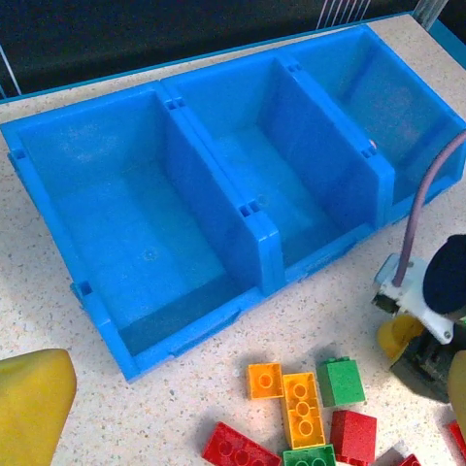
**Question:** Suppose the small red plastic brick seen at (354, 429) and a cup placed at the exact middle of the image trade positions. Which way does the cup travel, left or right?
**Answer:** Right

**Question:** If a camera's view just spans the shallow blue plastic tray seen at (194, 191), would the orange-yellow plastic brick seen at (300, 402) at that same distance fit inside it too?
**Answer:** Yes

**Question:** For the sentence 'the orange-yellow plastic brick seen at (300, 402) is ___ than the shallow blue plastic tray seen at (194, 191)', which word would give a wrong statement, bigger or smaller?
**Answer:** Bigger

